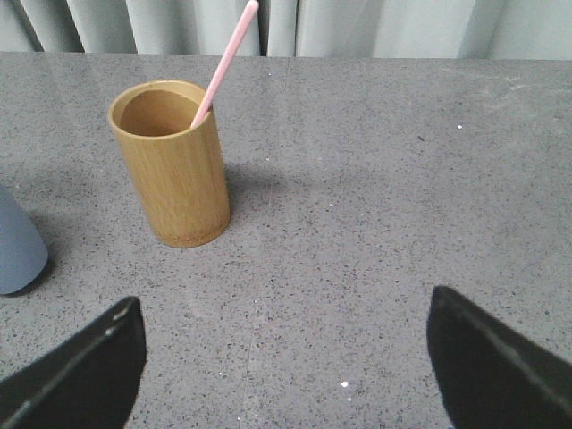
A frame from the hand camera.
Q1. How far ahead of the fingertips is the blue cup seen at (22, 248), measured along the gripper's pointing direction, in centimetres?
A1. 23.5 centimetres

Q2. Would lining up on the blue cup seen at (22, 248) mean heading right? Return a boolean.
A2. False

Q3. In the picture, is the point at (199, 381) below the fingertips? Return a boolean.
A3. True

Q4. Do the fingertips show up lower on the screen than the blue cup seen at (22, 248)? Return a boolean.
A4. True

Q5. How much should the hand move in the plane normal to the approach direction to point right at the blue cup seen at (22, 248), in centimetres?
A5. Left by 22.2 centimetres, down by 9.4 centimetres

